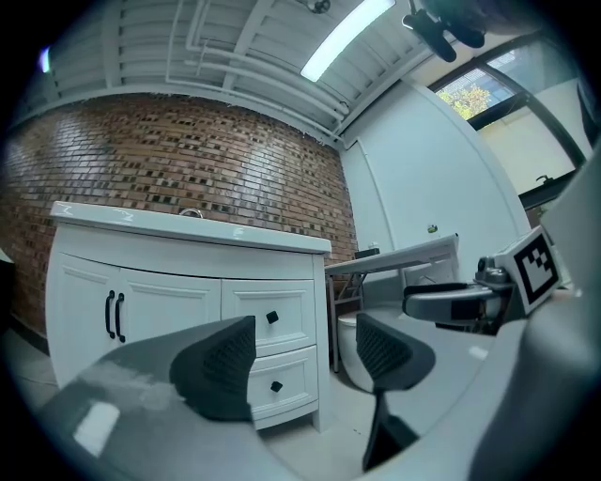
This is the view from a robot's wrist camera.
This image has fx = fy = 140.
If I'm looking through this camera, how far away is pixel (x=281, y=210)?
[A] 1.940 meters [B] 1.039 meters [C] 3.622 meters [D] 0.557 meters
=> B
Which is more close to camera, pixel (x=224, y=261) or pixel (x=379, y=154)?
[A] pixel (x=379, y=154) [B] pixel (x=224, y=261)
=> B
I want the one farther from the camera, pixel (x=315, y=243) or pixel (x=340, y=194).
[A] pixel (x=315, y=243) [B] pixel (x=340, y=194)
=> B
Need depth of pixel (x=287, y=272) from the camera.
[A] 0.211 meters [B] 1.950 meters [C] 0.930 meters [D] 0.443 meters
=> D
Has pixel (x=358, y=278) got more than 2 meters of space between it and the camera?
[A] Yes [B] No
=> B
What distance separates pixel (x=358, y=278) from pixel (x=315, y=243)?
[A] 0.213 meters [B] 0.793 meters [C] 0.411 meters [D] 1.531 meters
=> B
